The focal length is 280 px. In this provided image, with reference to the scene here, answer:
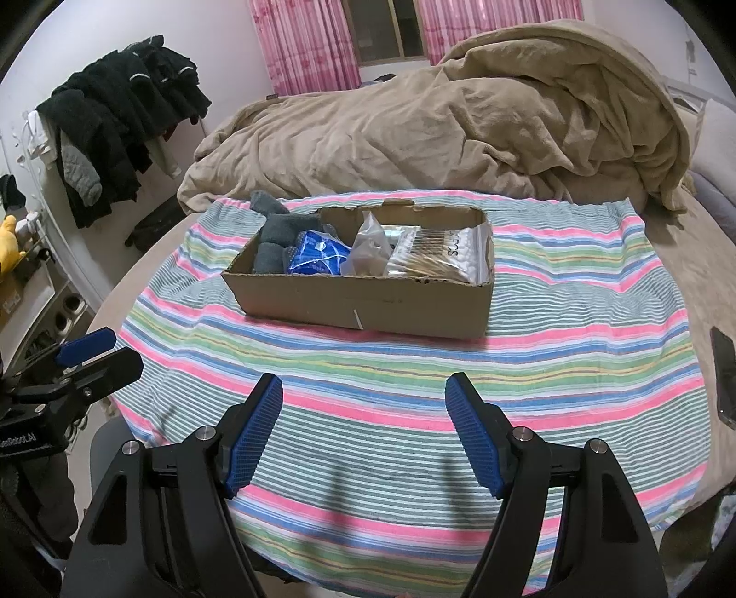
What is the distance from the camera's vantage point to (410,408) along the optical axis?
0.676ft

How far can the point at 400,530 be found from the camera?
15.4cm

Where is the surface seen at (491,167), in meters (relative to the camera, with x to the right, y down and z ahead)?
(0.197, -0.209, 0.374)

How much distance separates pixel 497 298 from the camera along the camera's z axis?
0.864ft

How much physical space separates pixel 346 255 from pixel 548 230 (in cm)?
27.8

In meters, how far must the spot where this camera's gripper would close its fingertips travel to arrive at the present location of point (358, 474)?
0.10

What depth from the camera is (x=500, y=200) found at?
14.69 inches

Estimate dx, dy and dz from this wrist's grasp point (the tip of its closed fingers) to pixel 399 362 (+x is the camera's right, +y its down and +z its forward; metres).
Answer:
(0.028, 0.014, 0.106)

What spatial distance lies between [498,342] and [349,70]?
2.83 meters

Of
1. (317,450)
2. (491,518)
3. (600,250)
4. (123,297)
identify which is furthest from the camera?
(123,297)

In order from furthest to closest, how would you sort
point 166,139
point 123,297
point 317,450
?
point 166,139
point 123,297
point 317,450

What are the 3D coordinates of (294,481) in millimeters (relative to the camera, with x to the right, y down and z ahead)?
(-54, 139, 182)

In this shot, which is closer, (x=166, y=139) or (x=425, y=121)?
(x=425, y=121)

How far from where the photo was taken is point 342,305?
9.54 inches

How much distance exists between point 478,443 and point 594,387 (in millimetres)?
192

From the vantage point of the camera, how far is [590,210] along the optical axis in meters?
0.32

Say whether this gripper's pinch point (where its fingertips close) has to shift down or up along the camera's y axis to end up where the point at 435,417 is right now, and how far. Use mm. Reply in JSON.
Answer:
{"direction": "down", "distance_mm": 51}

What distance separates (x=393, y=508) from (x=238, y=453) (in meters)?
0.15

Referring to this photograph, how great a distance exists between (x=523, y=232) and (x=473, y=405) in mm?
319

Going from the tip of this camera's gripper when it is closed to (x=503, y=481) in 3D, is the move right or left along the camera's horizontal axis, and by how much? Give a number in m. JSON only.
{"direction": "right", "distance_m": 0.035}

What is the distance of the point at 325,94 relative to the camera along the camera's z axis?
2.367 feet

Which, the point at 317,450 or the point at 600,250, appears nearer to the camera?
the point at 317,450

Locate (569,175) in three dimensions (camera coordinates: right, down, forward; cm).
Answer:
(34.5, -21.3, 34.8)

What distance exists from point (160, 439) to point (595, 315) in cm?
46.3

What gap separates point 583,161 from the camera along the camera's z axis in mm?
314

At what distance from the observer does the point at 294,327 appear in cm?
28.2
